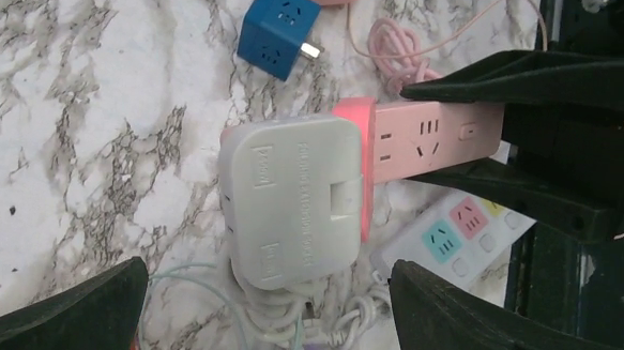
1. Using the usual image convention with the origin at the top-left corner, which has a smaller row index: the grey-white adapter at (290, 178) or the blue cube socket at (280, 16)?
The blue cube socket.
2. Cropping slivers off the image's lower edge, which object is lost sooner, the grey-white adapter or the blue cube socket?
The grey-white adapter.
